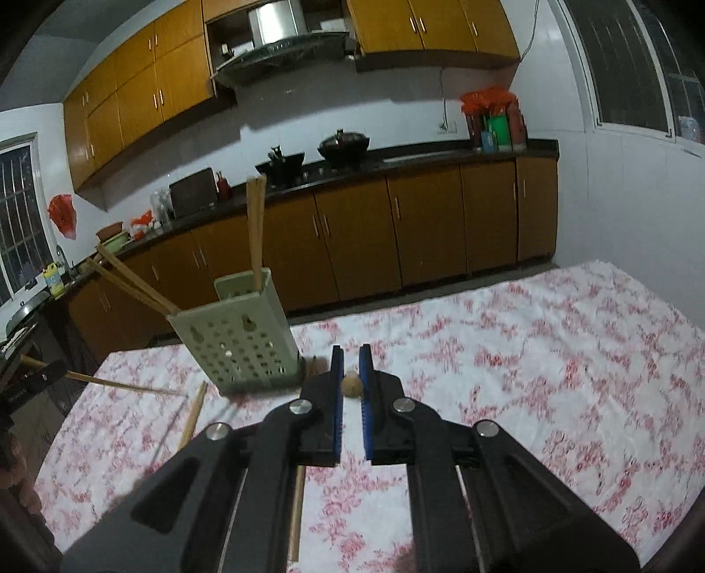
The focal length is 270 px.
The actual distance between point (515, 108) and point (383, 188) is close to 4.2 ft.
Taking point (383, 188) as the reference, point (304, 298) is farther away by 0.9 ft.
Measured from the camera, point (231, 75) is 3.8 ft away.
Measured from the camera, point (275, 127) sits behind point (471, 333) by 4.2 ft.
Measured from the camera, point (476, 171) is 4.3 ft away.
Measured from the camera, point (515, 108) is 4.5 ft away.
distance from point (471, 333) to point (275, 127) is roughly 6.3 ft
